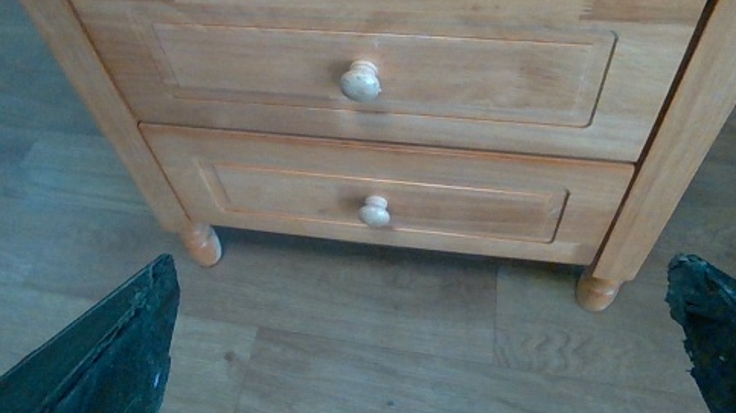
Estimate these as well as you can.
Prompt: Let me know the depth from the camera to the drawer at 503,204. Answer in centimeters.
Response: 47.3 centimeters

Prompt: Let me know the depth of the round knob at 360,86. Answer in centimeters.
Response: 36.9 centimeters

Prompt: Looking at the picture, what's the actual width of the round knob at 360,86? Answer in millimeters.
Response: 23 millimeters

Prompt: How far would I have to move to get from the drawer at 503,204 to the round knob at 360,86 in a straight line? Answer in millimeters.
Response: 174 millimeters

